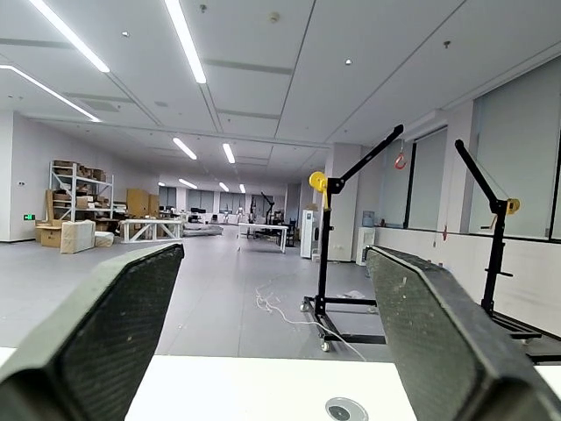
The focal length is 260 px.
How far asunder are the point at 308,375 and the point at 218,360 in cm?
15.9

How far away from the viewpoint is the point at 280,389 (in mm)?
400

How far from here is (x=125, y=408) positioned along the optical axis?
0.212ft

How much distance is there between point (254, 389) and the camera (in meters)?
0.398

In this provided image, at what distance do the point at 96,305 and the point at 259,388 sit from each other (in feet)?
1.351

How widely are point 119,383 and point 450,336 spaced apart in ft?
0.240

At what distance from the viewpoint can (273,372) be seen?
17.47 inches

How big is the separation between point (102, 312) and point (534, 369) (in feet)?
0.266

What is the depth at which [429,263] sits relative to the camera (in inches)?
2.75

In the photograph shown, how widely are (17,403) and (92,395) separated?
0.013 meters

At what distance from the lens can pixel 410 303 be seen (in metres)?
0.069

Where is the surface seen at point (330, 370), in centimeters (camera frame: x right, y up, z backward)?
(8.8, -24.4, -46.2)

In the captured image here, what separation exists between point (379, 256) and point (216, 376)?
425 millimetres

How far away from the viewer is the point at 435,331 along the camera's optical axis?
2.34 inches

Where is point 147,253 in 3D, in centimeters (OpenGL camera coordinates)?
(-3.6, -0.7, -7.3)

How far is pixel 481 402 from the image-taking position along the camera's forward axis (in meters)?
0.047

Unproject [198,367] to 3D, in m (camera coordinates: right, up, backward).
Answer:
(-0.135, -0.228, -0.440)

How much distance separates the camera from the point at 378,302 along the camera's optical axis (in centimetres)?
9.0
